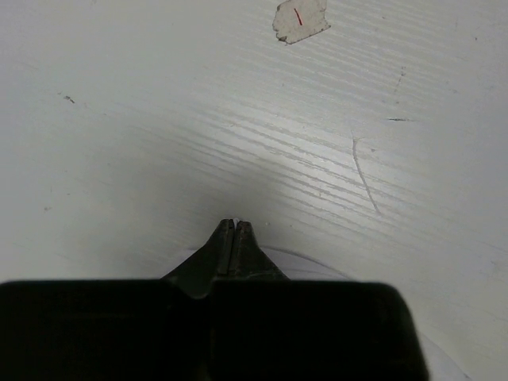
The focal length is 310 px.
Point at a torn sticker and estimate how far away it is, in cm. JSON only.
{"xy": [298, 20], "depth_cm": 15.1}
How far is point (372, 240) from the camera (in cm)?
15.3
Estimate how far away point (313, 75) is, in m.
0.151
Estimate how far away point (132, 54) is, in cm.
15.5
